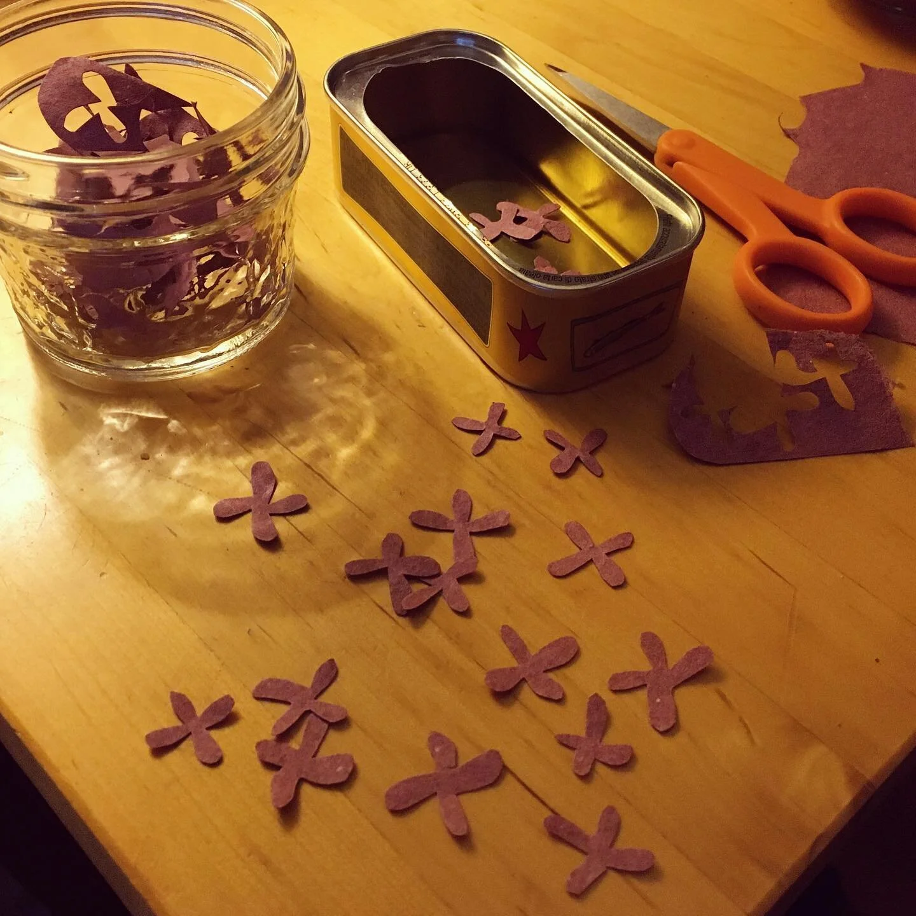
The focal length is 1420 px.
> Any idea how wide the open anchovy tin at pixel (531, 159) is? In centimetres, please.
Just about 6cm.
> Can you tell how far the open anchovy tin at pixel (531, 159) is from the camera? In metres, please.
That's 0.37m.
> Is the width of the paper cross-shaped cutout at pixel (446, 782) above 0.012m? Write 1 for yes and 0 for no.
1
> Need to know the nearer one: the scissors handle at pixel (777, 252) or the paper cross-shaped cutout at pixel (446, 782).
The closer one is the paper cross-shaped cutout.
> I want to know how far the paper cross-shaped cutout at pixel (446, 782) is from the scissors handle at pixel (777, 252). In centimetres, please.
Close to 16cm.
